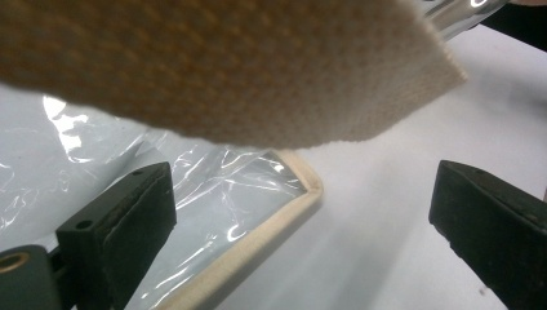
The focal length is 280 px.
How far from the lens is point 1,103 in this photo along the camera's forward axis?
0.171 m

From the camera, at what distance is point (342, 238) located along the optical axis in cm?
15.7

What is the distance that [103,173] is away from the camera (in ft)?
0.505

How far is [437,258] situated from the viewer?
0.525 feet

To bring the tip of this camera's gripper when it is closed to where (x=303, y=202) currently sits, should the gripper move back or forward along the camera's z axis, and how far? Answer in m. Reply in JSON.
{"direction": "forward", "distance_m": 0.043}

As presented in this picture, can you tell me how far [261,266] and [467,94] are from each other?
0.298 meters

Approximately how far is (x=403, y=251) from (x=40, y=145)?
21.5cm

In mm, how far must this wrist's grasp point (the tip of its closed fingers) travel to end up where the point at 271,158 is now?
61

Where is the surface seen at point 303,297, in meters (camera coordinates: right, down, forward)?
(0.014, 0.067, 0.131)

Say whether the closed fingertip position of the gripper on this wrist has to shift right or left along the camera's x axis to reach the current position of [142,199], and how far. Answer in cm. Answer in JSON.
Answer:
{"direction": "left", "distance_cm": 4.3}

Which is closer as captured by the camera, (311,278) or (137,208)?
(137,208)

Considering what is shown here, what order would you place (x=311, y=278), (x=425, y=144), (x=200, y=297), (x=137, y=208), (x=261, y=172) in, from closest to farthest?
(x=137, y=208) < (x=200, y=297) < (x=311, y=278) < (x=261, y=172) < (x=425, y=144)

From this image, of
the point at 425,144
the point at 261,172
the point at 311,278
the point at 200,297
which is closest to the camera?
the point at 200,297

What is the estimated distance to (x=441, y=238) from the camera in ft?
0.558

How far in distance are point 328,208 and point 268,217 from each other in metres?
0.039

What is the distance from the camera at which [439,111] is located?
10.56 inches

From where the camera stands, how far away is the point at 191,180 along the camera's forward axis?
15.8 cm

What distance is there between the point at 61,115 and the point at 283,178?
144 mm

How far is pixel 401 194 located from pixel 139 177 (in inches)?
6.54

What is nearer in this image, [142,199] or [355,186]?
[142,199]

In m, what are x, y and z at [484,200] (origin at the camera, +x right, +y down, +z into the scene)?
(0.051, 0.011, 0.068)

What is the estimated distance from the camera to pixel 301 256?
0.475 ft

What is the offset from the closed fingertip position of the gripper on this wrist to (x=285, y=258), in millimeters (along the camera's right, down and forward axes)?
(-3, 45, 29)

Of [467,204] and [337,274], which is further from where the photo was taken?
[337,274]

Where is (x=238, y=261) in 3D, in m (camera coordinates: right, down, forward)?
(-0.016, 0.048, 0.126)

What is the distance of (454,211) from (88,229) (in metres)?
0.090

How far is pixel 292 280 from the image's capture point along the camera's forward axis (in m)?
0.136
